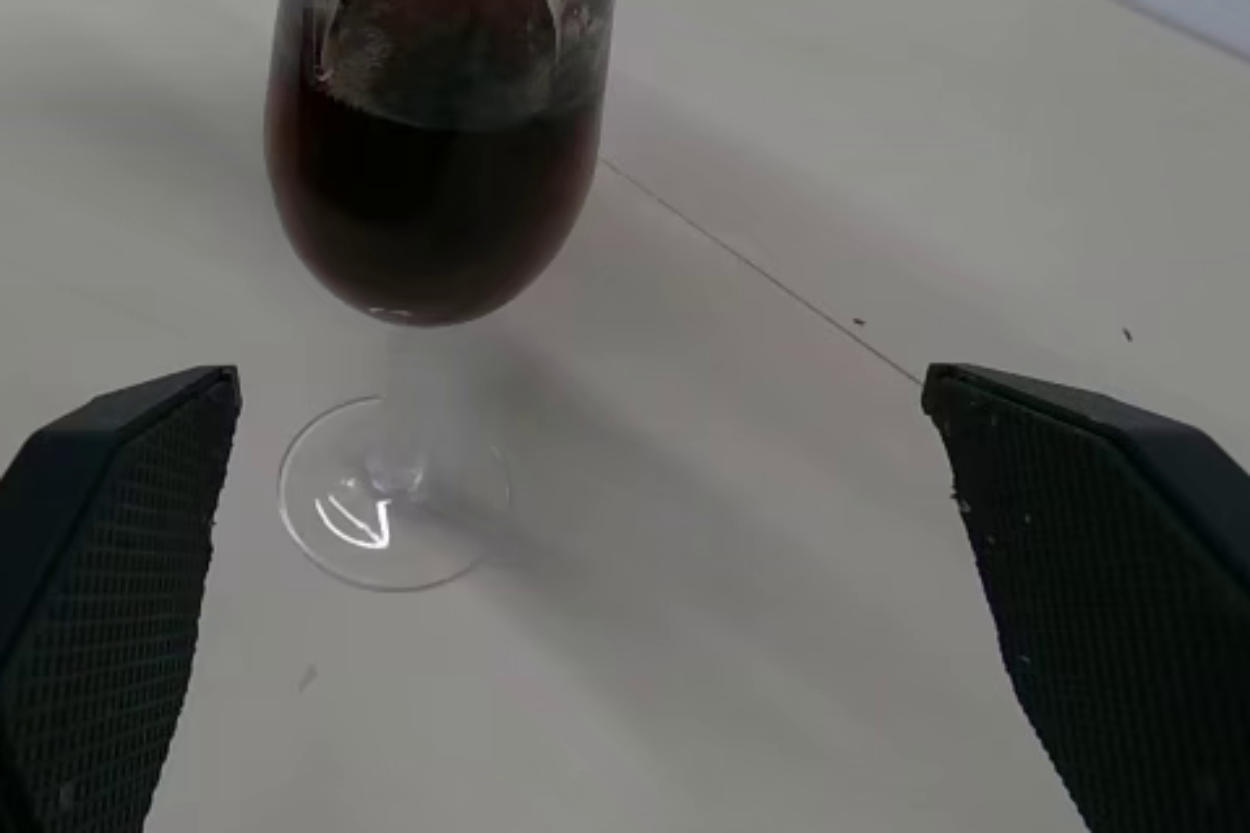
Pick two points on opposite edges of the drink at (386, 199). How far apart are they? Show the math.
Physical size: about 6.4 cm
Endpoints: (274, 188), (575, 218)
Apparent size = sqrt((575 - 274)^2 + (218 - 188)^2) = 302 px
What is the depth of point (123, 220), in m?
0.35
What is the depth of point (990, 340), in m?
0.37
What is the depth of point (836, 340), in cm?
35.4
